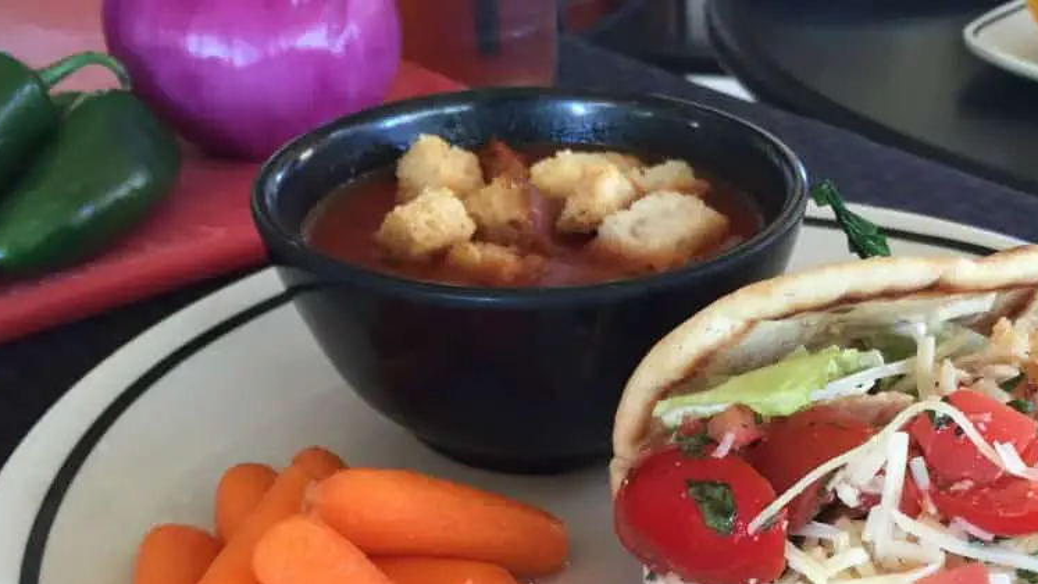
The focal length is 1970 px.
What depth would a depth sensor at the camera report for the crouton @ (660, 231)?
=> Around 41.4 centimetres.
Which has the larger distance to the camera, the surface at (525, 195) or the cherry tomato half @ (701, 520)?
=> The surface at (525, 195).
Can you tell how far the pita flatbread is from the camera?
=> Around 38.5 centimetres.
Now find how far the black ceramic bowl @ (512, 337) is from the pita flatbread @ (824, 321).
=> Around 6.2 centimetres.
Depth ordering question: the surface at (388, 161) in front of the black ceramic bowl relative to the camera? True or false?
=> False.
